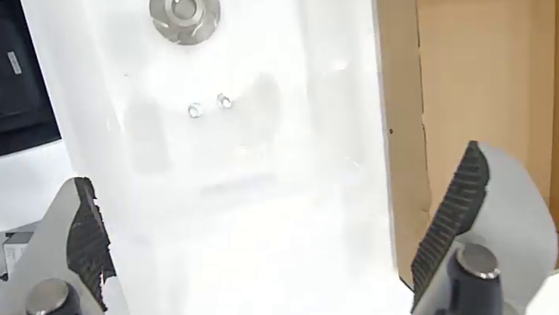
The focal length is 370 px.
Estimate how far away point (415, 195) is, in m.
0.338
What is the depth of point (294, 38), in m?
0.330
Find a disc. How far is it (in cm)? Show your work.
Position in the image: (184, 8)
Endpoints: (149, 8), (219, 8)
Span in pixels = 219 − 149 = 70 px
Actual span ≈ 5.5 cm
Distance from the camera = focal length × actual span / span in pixels = 370 × 5.5 / 70 = 29.1 cm
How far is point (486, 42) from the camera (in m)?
0.366
